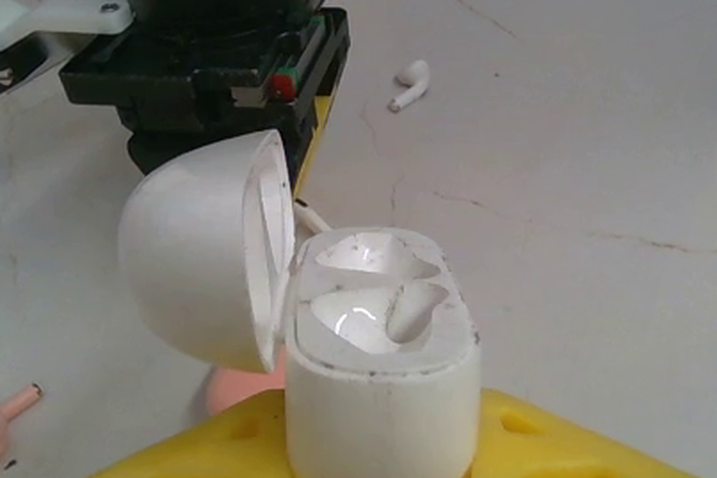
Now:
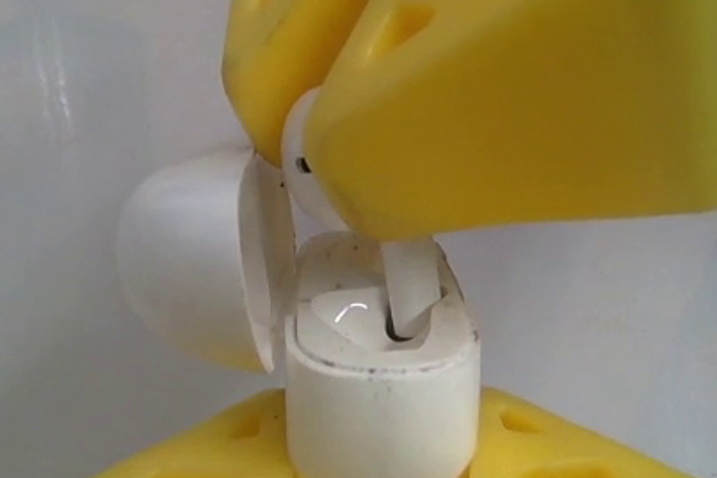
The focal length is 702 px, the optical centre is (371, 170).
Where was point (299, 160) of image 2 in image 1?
moved
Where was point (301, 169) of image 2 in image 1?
moved
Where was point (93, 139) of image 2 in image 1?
out of view
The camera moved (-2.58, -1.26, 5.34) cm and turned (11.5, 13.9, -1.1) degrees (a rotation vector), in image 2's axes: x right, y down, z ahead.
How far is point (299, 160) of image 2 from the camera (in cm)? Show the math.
Match in image 1: it moved, so can't triangulate
Depth by eye ≈ 7.2 cm
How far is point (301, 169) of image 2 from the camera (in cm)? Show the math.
Match in image 1: it moved, so can't triangulate
Depth by eye ≈ 7.2 cm
